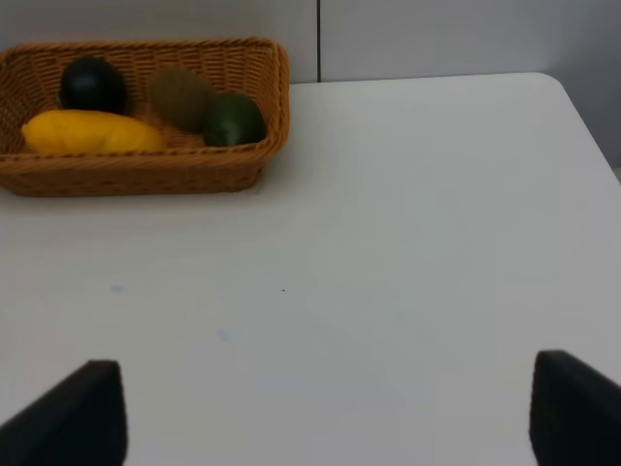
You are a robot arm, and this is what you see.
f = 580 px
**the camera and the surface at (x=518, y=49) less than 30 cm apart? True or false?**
False.

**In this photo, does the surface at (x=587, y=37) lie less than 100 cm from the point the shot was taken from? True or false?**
True.

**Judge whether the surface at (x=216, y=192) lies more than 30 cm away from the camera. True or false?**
True.

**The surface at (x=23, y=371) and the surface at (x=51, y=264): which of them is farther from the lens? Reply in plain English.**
the surface at (x=51, y=264)

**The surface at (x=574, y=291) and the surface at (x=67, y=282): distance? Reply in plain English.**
My estimate is 37.8 cm.

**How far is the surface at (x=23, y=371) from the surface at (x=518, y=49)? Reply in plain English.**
~54.9 cm

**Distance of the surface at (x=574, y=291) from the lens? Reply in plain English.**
Around 42.8 cm.

